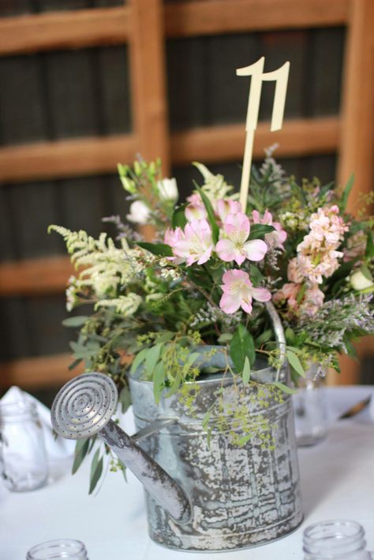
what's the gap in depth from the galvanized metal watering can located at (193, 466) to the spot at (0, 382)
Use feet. Just about 6.0 feet.
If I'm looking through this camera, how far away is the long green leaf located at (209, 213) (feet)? It's about 3.8 feet away.
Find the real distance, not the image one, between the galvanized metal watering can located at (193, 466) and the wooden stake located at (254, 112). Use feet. Somewhere around 1.4 feet.
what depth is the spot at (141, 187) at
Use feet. Somewhere near 4.6 feet.
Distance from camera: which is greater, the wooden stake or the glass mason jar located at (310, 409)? I think the glass mason jar.
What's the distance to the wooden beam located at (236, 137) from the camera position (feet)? It's roughly 9.2 feet from the lens.
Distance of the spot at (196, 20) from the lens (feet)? It's about 9.0 feet away.
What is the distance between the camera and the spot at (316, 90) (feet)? That's 9.4 feet.
